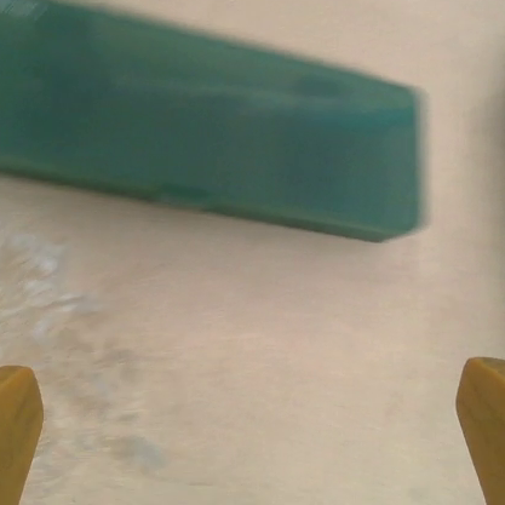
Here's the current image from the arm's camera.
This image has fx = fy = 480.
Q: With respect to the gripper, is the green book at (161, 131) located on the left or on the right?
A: left
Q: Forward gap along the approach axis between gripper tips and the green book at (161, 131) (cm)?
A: 10.3
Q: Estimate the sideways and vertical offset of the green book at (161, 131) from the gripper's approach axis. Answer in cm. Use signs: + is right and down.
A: -3.3, -2.2
